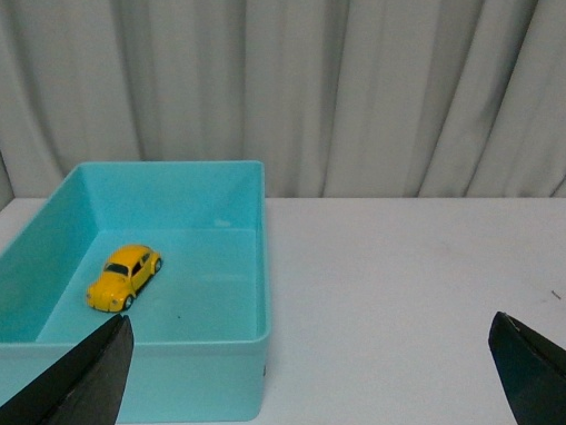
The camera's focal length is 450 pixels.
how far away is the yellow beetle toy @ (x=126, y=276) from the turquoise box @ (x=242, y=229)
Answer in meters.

0.197 meters

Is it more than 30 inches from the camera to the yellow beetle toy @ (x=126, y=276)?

no

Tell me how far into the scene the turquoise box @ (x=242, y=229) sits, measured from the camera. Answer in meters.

0.613 meters

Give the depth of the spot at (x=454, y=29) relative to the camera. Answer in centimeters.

57.2 centimeters

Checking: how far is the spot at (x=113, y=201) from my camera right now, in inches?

22.6 inches

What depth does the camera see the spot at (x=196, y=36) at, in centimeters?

54.8 centimeters

